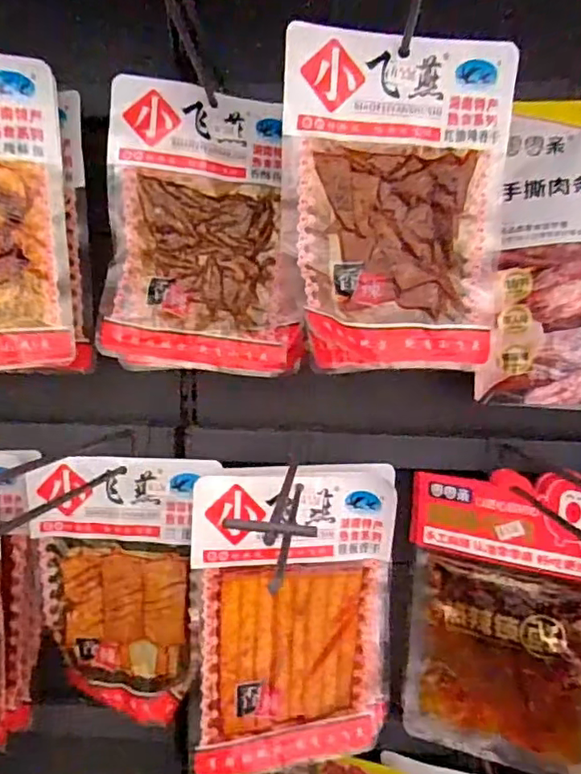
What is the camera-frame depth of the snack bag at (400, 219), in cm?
37.3
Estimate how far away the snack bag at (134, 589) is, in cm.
51.9
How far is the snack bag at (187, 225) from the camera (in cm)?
45.8
